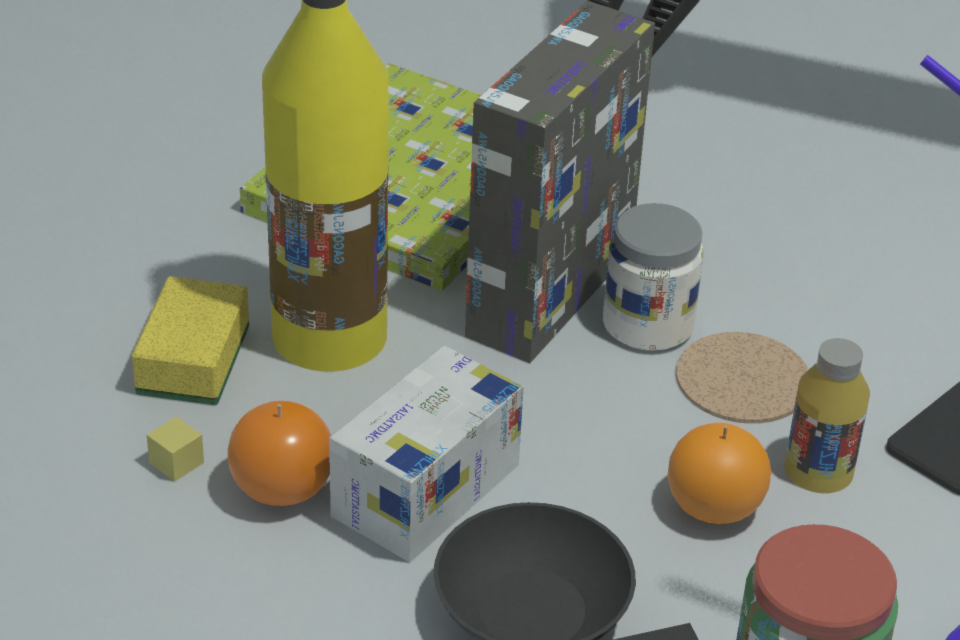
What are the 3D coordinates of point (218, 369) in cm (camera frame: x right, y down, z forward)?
(-19.0, 3.6, 149.6)

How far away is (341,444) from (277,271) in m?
0.19

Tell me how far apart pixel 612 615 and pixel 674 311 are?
29.7 centimetres

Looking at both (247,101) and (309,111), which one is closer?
(309,111)

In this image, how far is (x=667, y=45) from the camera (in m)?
1.92

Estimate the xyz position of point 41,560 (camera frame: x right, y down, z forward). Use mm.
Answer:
(-294, 161, 1383)

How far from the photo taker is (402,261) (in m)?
1.63

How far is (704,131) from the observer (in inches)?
71.23

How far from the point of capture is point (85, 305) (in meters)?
1.59

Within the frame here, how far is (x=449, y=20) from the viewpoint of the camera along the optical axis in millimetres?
1940

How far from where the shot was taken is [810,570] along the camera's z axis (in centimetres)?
119.0

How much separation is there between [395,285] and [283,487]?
0.28 m

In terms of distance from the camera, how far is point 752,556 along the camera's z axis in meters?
1.41

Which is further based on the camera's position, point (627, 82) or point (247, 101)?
point (247, 101)

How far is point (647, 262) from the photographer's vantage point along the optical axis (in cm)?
151.8

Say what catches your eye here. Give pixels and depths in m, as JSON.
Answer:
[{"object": "coaster", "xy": [741, 377], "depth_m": 1.547}, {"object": "jar", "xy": [819, 588], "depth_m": 1.179}]

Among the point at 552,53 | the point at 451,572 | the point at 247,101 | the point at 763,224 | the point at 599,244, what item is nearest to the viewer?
the point at 451,572

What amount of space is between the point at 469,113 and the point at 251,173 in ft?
0.64
